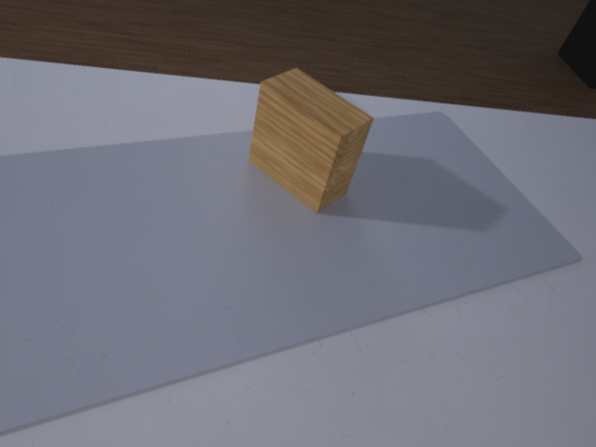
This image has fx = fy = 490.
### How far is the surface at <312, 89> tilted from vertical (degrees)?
90

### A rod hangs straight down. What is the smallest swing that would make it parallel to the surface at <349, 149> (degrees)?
0

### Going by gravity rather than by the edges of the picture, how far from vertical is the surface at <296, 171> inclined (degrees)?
0

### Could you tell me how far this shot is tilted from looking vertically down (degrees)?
45

